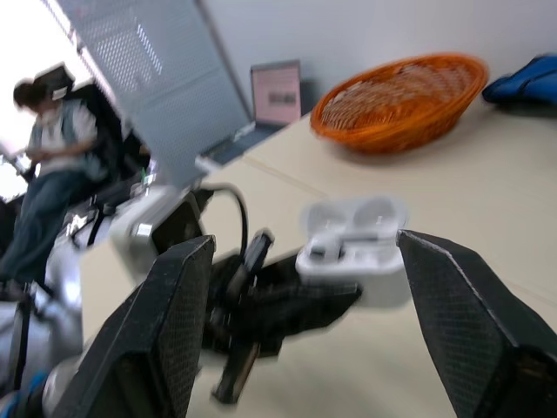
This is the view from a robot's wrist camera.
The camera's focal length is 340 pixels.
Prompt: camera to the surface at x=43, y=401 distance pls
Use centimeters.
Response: 30.1 cm

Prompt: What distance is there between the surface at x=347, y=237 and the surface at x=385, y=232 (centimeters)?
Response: 1.9 cm

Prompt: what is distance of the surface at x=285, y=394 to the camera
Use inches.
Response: 10.7 in

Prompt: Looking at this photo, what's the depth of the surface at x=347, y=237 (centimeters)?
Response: 17.5 cm

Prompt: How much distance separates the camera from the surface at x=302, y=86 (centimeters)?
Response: 113.7 cm

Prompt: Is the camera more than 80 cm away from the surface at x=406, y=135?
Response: no

